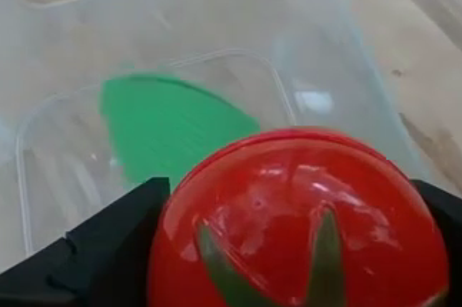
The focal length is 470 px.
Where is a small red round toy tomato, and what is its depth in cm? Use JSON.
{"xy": [298, 276], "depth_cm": 6.7}
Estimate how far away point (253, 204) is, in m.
0.07
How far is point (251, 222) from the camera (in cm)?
7.0
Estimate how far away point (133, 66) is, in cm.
21.5
